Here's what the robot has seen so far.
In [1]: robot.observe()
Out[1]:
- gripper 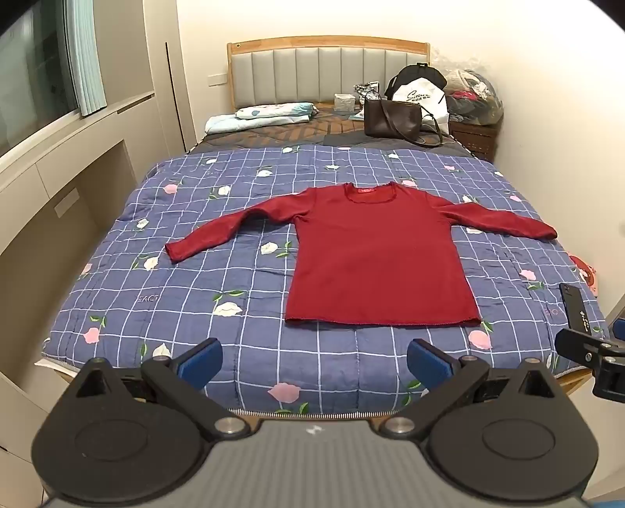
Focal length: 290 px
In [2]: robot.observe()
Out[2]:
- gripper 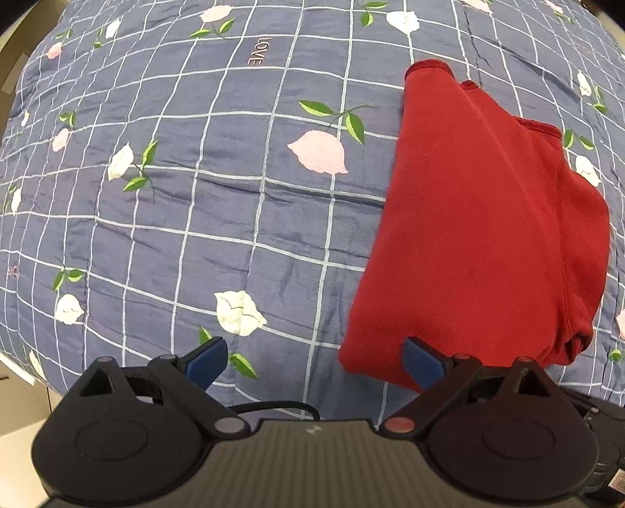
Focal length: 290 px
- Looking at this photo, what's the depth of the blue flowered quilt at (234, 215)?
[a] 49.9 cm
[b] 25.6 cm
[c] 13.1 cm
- b
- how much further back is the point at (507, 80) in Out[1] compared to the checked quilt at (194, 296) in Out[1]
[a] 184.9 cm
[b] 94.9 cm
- b
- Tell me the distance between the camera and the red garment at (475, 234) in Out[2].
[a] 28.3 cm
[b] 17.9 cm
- b
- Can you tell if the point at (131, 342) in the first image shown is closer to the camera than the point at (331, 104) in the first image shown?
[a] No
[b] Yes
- b
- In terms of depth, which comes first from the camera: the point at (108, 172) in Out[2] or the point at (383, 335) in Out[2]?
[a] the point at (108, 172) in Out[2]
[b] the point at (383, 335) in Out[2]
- b
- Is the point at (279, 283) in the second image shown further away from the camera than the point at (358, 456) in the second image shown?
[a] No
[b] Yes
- b
